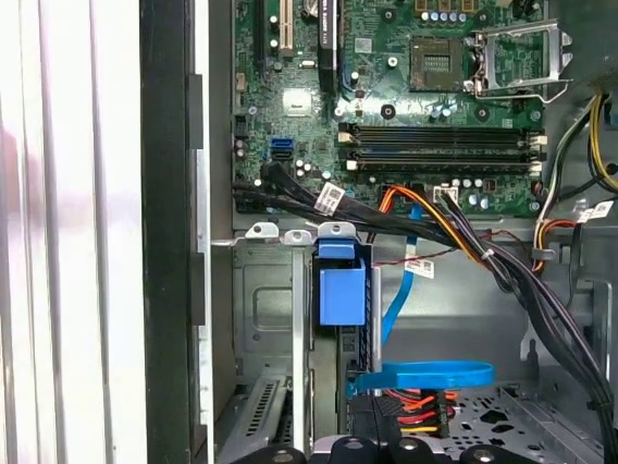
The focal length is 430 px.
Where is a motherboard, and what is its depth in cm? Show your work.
Pixel: (354, 84)
Endpoints: (234, 100), (540, 100)
Span in pixels = 540 - 234 = 306 px
Real span ~ 24.1 cm
Depth = focal length * real span / span in pixels = 430 * 24.1 / 306 = 33.9 cm
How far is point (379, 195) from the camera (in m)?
0.34
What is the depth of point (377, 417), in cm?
14.5
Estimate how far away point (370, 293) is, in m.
0.21
